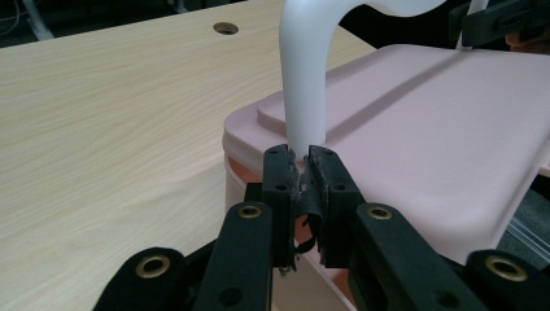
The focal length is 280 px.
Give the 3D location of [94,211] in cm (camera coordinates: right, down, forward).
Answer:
(-18.3, 5.7, 28.2)

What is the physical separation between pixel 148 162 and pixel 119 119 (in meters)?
0.082

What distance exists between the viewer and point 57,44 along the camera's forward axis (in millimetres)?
434

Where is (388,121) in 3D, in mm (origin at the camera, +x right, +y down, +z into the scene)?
(67, -20, 165)

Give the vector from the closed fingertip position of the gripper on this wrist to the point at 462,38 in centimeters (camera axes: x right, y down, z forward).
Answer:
(13.6, -9.9, 10.3)

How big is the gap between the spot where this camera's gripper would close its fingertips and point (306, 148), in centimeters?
1.2

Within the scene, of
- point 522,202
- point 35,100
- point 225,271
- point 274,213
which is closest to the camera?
point 225,271

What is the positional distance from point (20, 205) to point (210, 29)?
16.33 inches

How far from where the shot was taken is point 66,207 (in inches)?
11.03

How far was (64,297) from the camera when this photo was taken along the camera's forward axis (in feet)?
0.766

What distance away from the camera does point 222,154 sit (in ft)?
1.164

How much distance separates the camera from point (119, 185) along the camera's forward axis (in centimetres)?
30.5

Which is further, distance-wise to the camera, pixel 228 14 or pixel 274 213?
pixel 228 14

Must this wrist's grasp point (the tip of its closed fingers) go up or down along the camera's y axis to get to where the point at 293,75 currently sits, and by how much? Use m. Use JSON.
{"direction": "up", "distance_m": 0.034}

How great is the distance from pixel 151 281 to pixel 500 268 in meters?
0.071

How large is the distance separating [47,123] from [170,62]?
7.59 inches

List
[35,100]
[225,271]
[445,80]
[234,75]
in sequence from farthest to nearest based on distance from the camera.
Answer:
[234,75] > [35,100] > [445,80] > [225,271]

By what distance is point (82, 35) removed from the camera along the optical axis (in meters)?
0.459

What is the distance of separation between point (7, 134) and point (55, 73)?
0.118m

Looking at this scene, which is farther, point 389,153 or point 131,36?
point 131,36

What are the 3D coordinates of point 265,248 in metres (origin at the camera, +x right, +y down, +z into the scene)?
(-0.002, 0.020, 0.061)

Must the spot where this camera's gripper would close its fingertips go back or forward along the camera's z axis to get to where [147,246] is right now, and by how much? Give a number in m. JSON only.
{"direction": "forward", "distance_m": 0.157}

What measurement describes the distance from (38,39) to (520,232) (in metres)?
2.371

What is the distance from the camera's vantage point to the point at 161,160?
335 millimetres

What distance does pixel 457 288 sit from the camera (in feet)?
0.156

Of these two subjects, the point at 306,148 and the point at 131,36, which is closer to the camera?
the point at 306,148

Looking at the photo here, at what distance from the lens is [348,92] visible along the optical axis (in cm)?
19.6
